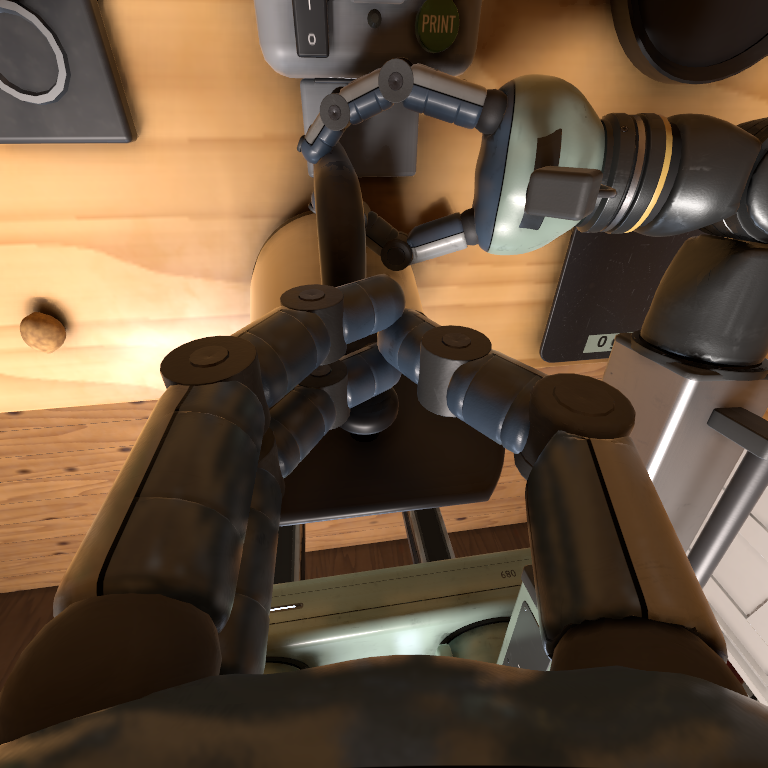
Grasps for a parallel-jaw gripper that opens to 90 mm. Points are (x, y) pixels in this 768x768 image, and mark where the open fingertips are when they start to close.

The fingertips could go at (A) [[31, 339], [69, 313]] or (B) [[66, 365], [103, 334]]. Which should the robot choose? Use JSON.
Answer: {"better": "A", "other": "misses"}

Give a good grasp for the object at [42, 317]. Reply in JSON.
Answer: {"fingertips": [[10, 291], [80, 359]]}

